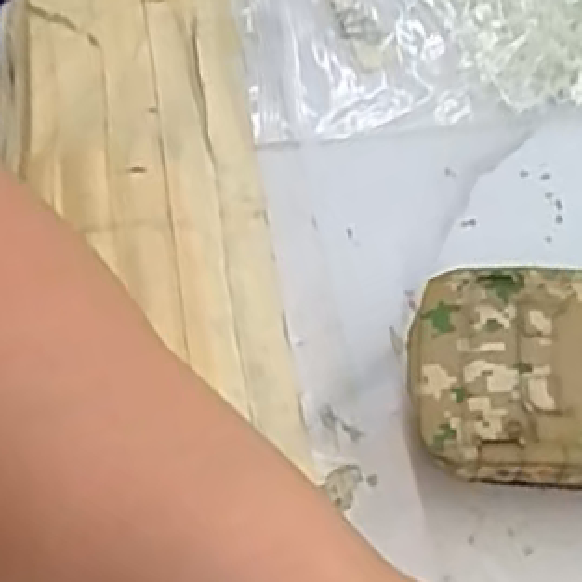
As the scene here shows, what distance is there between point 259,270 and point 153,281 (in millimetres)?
27

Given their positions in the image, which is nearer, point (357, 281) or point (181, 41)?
point (357, 281)

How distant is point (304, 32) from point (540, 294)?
0.392 ft

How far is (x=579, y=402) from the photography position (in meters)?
0.23

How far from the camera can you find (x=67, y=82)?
0.31m

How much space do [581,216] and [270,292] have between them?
0.288ft

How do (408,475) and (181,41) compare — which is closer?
(408,475)

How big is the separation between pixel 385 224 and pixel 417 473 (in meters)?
0.07

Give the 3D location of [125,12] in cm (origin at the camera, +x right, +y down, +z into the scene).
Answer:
(-4.9, -8.4, 33.0)

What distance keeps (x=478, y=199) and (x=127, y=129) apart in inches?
3.84

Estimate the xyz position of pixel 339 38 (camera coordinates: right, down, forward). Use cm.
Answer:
(1.5, -7.5, 32.0)

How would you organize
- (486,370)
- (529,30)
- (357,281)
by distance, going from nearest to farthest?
1. (486,370)
2. (357,281)
3. (529,30)

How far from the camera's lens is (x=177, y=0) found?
1.091 feet

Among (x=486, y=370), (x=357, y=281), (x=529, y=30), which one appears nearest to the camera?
(x=486, y=370)

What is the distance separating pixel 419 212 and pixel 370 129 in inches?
1.26

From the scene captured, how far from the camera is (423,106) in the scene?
0.30 metres

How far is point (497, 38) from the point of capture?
314 mm

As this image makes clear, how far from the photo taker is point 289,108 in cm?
30.3

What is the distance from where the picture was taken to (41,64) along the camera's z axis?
1.042 feet

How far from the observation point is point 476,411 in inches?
9.04

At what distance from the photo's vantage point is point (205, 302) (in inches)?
10.49

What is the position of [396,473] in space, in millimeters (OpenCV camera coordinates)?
(24, 42, 245)
